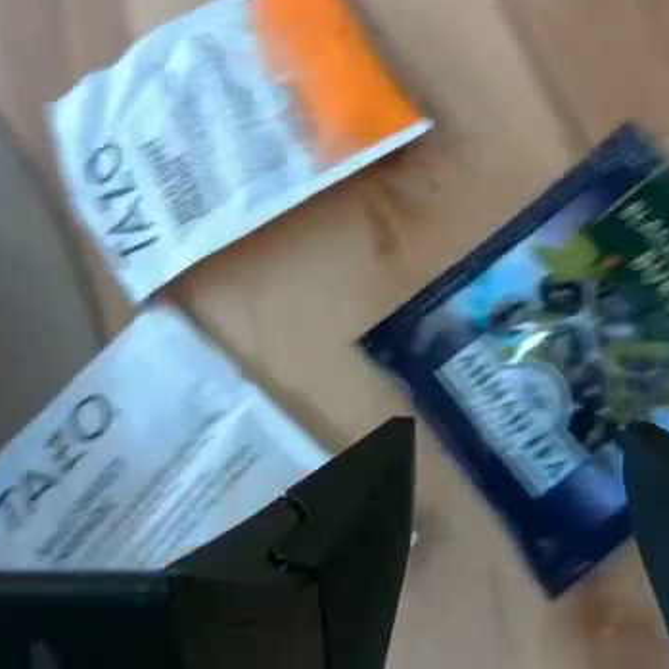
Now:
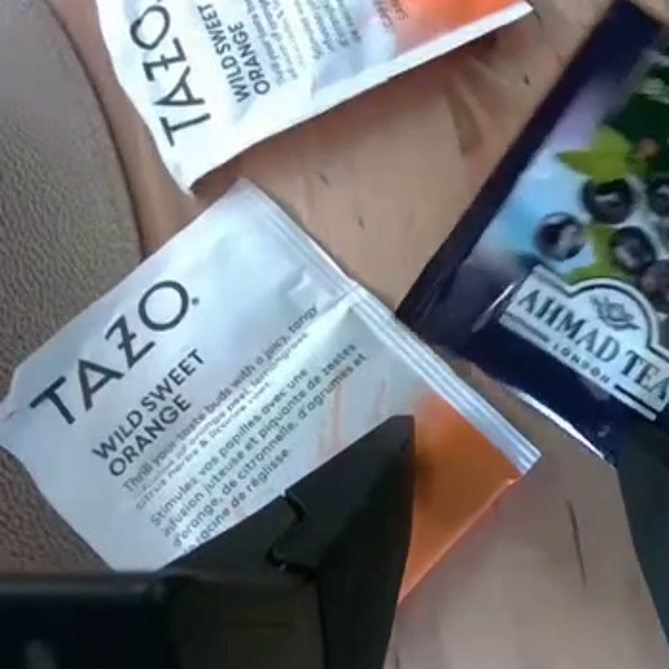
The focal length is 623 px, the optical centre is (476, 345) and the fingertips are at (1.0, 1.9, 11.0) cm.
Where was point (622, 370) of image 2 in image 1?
[526, 443]
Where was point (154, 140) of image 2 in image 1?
[109, 265]
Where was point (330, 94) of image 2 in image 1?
[260, 214]
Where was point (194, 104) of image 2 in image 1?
[143, 229]
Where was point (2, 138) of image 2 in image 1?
out of view
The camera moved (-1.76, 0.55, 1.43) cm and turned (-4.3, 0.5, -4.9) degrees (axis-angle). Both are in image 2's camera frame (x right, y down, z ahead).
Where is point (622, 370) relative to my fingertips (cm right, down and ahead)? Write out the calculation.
In image 1: (526, 443)
Lens distortion: small
Without the rotation = (526, 443) rotated by (4.3, -0.5, 4.9) degrees = (514, 399)
Parallax in x = 514 - 622 = -108 px
Pixels from centre = 514 - 476 = 38 px
Depth = (focal length * move right - pixels from centre * move ahead) / parallax = (623 * (-1.76) - 38 * 1.43) / (-108) = (-1096.48 - 54.34) / (-108) = -1150.82 / (-108) = 10.7 cm
Right of the camera = (x - centre x) * depth / focal length = (622 - 476) * 10.7 / 623 = 2.5 cm
Down from the camera = (y - centre y) * depth / focal length = (370 - 345) * 10.7 / 623 = 0.4 cm
Offset = (right, down, depth) - fingertips = (2.5, 0.4, 10.7) - (1.0, 1.9, 11.0) = (1.5, -1.5, -0.3) cm
Between the fingers? maybe
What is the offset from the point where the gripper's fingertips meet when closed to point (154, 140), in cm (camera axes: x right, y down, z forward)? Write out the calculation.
In image 1: (109, 265)
Lens distortion: small
Without the rotation = (109, 265) rotated by (4.3, -0.5, 4.9) degrees = (107, 184)
Parallax in x = 107 - 154 = -47 px
Pixels from centre = 107 - 476 = -369 px
Depth = (focal length * move right - pixels from centre * move ahead) / parallax = (623 * (-1.76) - (-369) * 1.43) / (-47) = (-1096.48 - (-527.67)) / (-47) = -568.81 / (-47) = 12.1 cm
Right of the camera = (x - centre x) * depth / focal length = (154 - 476) * 12.1 / 623 = -6.3 cm
Down from the camera = (y - centre y) * depth / focal length = (140 - 345) * 12.1 / 623 = -4.0 cm
Offset = (right, down, depth) - fingertips = (-6.3, -4.0, 12.1) - (1.0, 1.9, 11.0) = (-7.3, -5.9, 1.1) cm
Between the fingers? no
